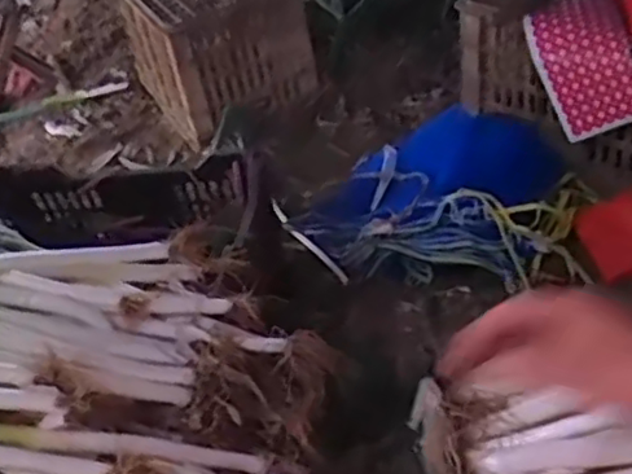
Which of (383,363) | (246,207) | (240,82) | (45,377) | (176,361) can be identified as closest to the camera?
(45,377)

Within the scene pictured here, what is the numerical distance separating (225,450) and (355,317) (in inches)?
19.83

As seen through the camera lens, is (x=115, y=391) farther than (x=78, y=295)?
No

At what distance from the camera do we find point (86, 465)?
75.7 centimetres

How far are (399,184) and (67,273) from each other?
647mm

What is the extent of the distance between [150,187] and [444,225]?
0.504 metres

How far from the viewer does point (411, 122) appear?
1.858 meters

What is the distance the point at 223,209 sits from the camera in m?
1.357

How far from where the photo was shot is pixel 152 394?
859mm

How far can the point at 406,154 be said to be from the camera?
1.442m

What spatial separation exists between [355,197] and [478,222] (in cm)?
24.6

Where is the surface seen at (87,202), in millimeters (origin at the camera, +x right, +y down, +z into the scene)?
(-391, -59, 1366)

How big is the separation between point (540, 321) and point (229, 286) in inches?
24.92

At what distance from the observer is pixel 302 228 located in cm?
150.4

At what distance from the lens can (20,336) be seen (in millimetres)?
843

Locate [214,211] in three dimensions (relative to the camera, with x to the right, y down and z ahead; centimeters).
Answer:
(-17.6, -4.4, 137.3)

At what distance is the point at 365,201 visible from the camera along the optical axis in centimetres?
146.6

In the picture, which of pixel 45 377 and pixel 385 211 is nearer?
pixel 45 377

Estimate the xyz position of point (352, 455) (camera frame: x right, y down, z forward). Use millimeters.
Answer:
(50, 295, 1060)

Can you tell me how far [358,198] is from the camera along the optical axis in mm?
1468

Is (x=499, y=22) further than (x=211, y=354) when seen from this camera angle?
Yes

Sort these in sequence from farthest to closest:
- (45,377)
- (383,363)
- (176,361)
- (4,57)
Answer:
(4,57), (383,363), (176,361), (45,377)

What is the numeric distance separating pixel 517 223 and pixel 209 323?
0.612 metres
